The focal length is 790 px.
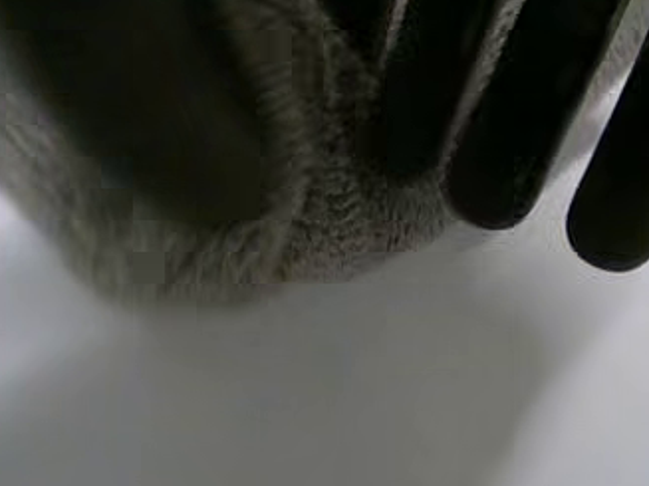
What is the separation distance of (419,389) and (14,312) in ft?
0.230

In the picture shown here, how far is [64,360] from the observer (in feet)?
0.388

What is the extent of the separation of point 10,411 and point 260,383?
0.038 m

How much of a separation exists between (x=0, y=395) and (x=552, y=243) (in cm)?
13.4

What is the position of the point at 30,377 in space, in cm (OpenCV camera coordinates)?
(-4.1, 1.9, 11.4)

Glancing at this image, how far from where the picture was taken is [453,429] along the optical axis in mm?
140

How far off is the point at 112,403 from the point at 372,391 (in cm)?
4.5

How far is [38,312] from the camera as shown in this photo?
122 mm

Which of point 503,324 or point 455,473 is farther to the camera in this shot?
point 503,324

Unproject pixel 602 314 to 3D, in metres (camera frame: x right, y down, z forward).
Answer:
(0.068, 0.017, 0.186)

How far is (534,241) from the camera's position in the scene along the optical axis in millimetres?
191

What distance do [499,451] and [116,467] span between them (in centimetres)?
6.9

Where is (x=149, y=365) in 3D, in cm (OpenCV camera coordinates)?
(-2.7, 1.9, 12.3)

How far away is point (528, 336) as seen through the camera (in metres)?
0.167

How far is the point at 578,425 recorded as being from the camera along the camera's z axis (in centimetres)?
15.5

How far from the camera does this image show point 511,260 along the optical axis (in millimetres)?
181

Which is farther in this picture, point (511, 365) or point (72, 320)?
point (511, 365)

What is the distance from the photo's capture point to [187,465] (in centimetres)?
11.4

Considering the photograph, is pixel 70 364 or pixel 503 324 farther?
pixel 503 324

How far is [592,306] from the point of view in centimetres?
18.5

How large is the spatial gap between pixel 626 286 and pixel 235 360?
0.116 metres
